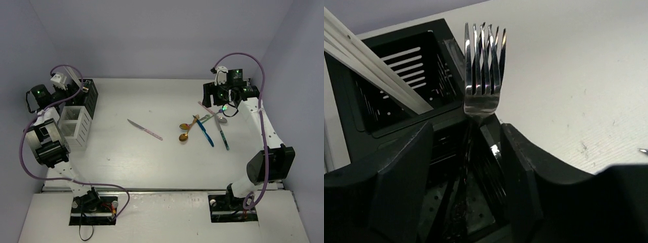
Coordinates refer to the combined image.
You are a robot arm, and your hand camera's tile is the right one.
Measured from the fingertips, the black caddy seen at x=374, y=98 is 4.9 in away.
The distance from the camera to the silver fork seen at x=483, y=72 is 6.2 in.
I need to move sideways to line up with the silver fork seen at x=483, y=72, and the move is 0.4 in right.
